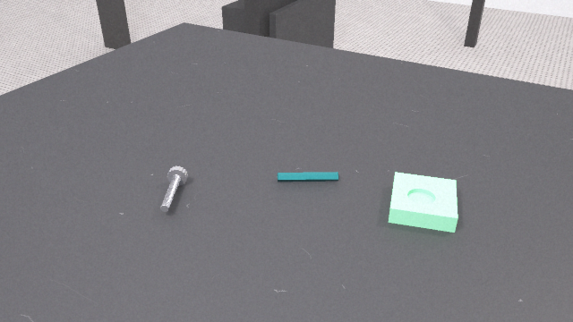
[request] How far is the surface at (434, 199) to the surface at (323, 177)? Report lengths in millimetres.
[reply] ~108 millimeters
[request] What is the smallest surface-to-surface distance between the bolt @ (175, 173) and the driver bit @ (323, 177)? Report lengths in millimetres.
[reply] ~88 millimeters
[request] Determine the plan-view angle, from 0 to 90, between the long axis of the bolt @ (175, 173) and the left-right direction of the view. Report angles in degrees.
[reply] ~88°
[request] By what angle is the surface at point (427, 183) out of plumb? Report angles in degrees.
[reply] ~90°
